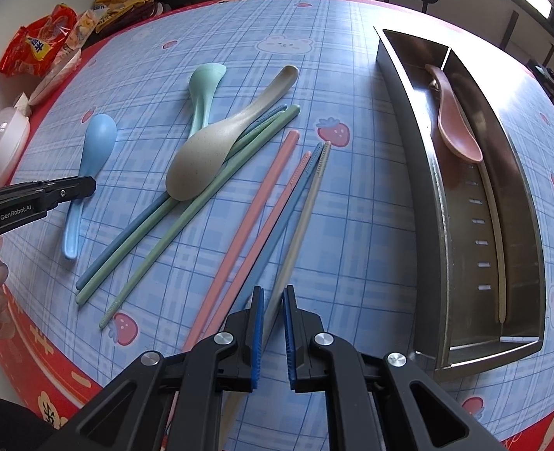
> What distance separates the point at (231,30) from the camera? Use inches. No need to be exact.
about 10 inches
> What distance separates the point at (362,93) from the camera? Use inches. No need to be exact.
about 7 inches
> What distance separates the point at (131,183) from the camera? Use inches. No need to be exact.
about 7 inches
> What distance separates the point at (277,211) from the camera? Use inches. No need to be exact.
about 6 inches
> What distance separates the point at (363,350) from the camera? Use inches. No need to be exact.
about 5 inches
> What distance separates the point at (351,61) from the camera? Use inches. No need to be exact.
about 8 inches
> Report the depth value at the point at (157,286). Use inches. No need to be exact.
about 6 inches
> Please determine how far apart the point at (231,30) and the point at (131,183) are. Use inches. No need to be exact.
about 10 inches
